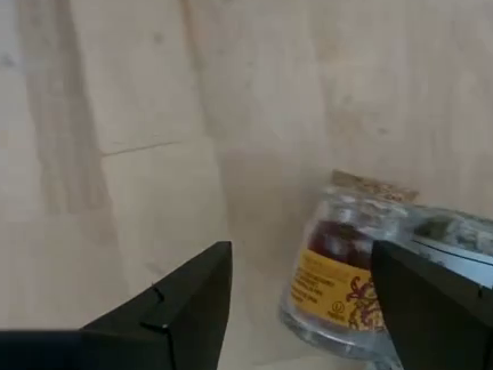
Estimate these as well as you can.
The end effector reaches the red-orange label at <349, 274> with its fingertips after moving 1.6 cm to the right, 1.0 cm down and 0.4 cm forward.
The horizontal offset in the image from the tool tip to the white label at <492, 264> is 5.7 cm to the right.
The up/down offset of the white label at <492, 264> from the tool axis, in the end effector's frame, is 0.3 cm down.
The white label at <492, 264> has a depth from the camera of 10.9 cm.
